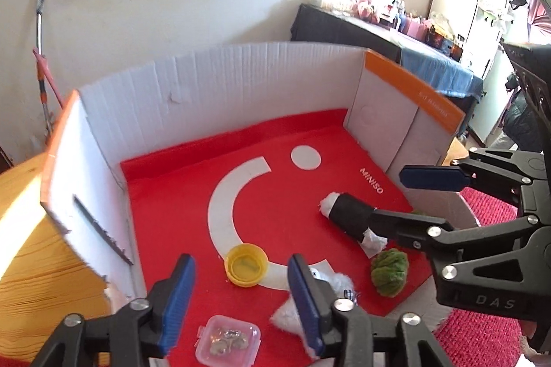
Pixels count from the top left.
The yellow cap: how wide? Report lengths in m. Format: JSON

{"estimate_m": 0.030}

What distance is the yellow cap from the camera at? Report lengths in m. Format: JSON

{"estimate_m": 0.165}

